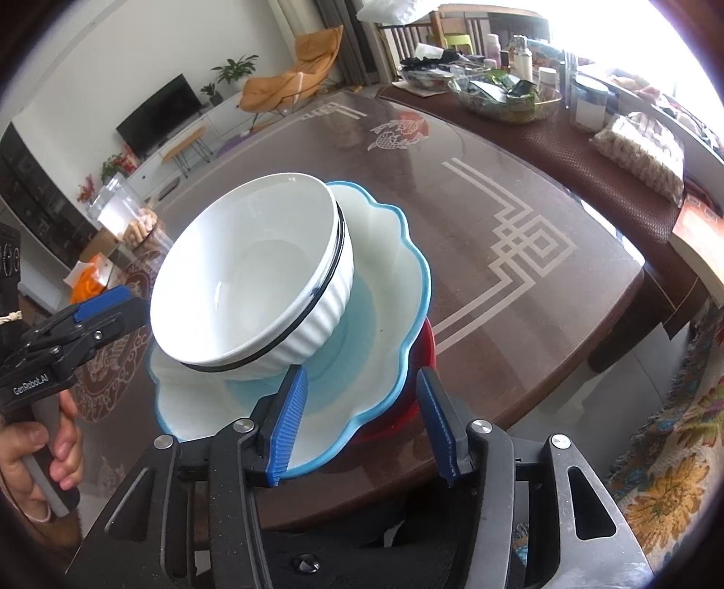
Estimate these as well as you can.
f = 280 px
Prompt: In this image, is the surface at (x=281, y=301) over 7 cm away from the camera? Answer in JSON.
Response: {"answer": true}

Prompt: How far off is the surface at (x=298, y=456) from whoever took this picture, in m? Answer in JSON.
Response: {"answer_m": 0.098}

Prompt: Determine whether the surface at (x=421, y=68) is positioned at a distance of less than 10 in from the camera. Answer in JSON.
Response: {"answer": false}

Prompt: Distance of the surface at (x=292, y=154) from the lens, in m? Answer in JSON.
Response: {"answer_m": 0.419}

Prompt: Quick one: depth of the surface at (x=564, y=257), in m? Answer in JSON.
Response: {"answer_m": 0.188}

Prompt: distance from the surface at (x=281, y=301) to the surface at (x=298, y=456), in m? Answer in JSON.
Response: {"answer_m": 0.075}

